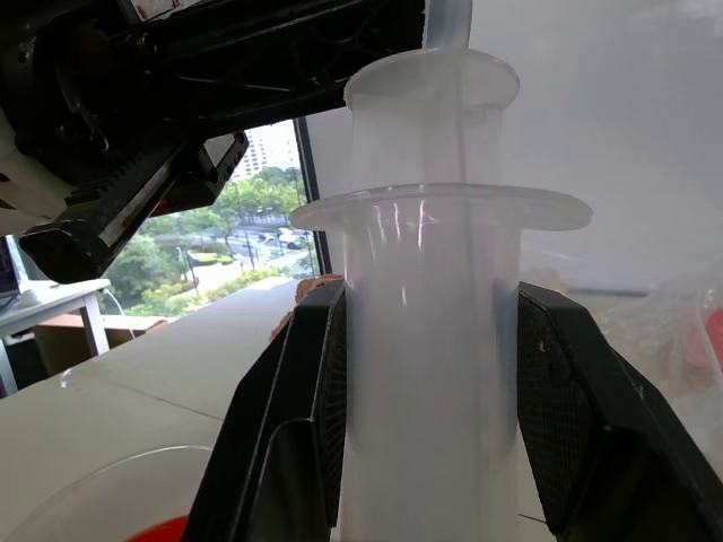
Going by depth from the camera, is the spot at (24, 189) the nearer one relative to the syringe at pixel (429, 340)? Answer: nope
